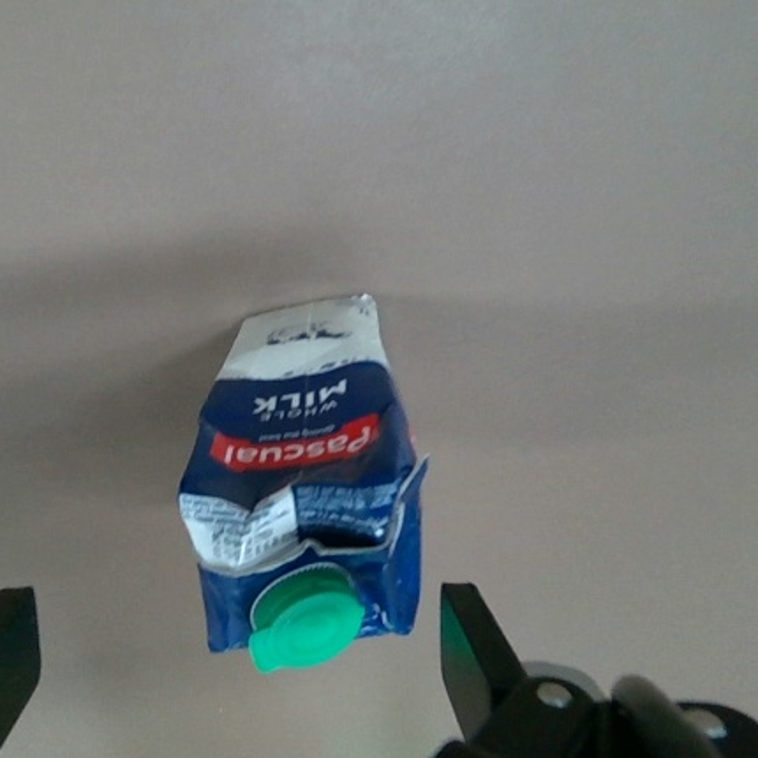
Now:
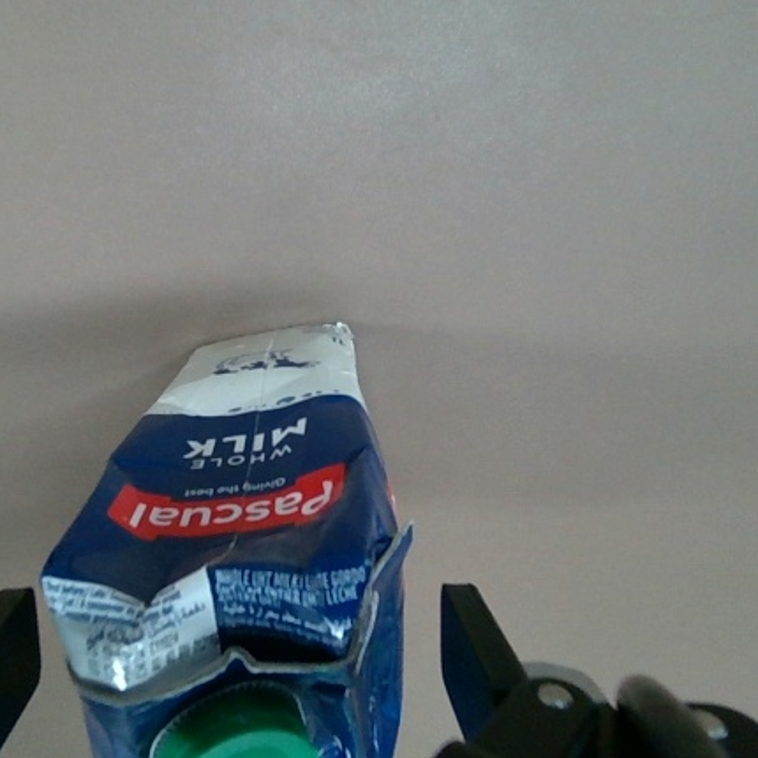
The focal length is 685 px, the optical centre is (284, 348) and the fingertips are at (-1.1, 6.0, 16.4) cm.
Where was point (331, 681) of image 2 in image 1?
[373, 559]
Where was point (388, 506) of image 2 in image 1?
[410, 444]
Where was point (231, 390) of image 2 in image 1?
[283, 358]
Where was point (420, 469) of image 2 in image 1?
[435, 416]
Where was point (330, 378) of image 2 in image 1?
[361, 346]
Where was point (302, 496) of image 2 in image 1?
[347, 438]
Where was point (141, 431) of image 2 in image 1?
[218, 392]
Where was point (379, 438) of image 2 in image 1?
[401, 391]
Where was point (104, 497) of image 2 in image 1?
[205, 442]
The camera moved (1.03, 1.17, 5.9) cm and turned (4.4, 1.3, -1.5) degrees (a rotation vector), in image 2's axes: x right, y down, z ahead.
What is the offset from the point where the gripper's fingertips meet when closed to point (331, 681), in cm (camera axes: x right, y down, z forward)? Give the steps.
Match in image 1: (373, 559)
Lens distortion: small
Corrected for the turn = (373, 559) rotated by (-4.4, -1.3, 1.5) degrees = (353, 620)
Parallax in y = 620 - 681 = -61 px
Pixels from centre = 620 - 348 = 272 px
Depth = (focal length × move down - pixels from centre × move ahead) / parallax = (685 × 1.17 - 272 × 5.9) / (-61) = (801.45 - 1604.8) / (-61) = -803.35 / (-61) = 13.2 cm
Right of the camera = (x - centre x) × depth / focal length = (331 - 284) × 13.2 / 685 = 0.9 cm
Down from the camera = (y - centre y) × depth / focal length = (681 - 348) × 13.2 / 685 = 6.4 cm
Offset = (right, down, depth) - fingertips = (0.9, 6.4, 13.2) - (-1.1, 6.0, 16.4) = (2.0, 0.4, -3.2) cm
Between the fingers? maybe
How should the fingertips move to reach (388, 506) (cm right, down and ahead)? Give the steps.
Match in image 1: (410, 444)
Lens distortion: small
Corrected for the turn = (410, 444) rotated by (-4.4, -1.3, 1.5) degrees = (392, 501)
Parallax in y = 501 - 506 = -5 px, too small to triangulate
Depth ≈ 15.8 cm
Right of the camera = (x - centre x) × depth / focal length = (388 - 284) × 15.8 / 685 = 2.4 cm
Down from the camera = (y - centre y) × depth / focal length = (506 - 348) × 15.8 / 685 = 3.6 cm
Offset = (right, down, depth) - fingertips = (2.4, 3.6, 15.8) - (-1.1, 6.0, 16.4) = (3.5, -2.4, -0.6) cm
Between the fingers? no
